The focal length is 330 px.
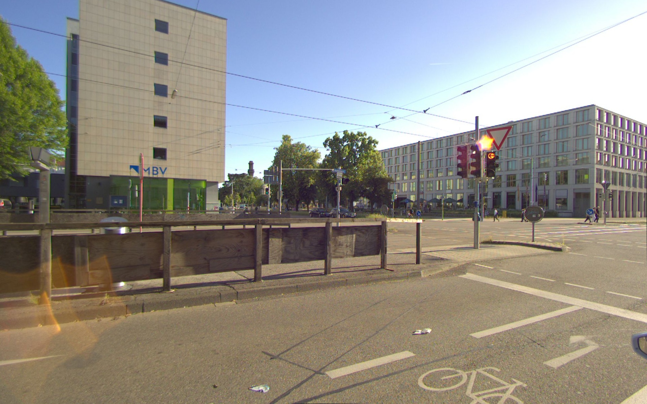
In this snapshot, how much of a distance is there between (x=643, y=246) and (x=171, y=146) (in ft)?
125

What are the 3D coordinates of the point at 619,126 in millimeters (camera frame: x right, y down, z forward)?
(68207, -17413, 77163)

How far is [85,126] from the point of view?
32418 millimetres

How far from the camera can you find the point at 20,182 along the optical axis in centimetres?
5594

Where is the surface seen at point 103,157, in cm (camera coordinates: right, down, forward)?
(-2226, -451, 3319)

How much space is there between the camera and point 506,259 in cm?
906

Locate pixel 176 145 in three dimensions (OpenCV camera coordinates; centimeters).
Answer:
(-1651, -619, 3655)

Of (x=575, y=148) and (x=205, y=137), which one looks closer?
(x=205, y=137)

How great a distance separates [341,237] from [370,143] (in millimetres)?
61725

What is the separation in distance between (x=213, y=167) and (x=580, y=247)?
35233 millimetres

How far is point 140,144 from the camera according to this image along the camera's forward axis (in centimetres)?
3481

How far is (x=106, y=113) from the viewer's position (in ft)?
109

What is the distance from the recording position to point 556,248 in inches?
447

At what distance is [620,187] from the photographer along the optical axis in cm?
7768

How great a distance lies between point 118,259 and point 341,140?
65.5 meters

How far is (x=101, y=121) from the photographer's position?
3308 cm

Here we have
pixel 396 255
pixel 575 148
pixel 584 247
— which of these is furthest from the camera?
pixel 575 148

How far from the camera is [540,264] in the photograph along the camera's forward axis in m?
8.52

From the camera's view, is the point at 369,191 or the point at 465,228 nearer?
the point at 465,228

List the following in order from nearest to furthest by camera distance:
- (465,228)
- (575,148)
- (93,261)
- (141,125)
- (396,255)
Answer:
1. (93,261)
2. (396,255)
3. (465,228)
4. (141,125)
5. (575,148)

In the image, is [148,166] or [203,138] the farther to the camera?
[203,138]

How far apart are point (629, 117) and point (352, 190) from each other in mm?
72223

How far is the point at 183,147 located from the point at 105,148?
285 inches
